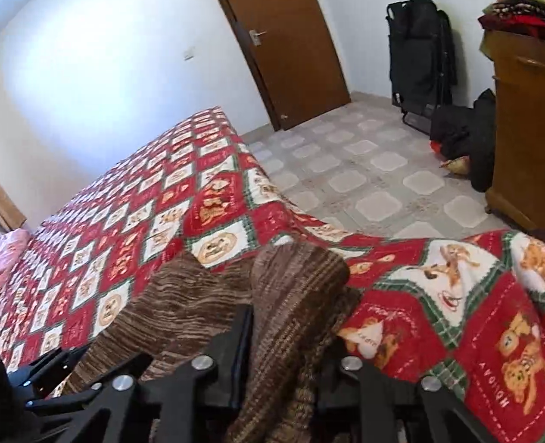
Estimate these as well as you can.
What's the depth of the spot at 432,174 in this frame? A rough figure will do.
around 1048 mm
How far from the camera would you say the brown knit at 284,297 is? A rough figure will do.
around 96 mm
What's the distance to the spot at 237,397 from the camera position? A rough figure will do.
around 65 mm
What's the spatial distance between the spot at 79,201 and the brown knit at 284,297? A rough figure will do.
around 1354 mm
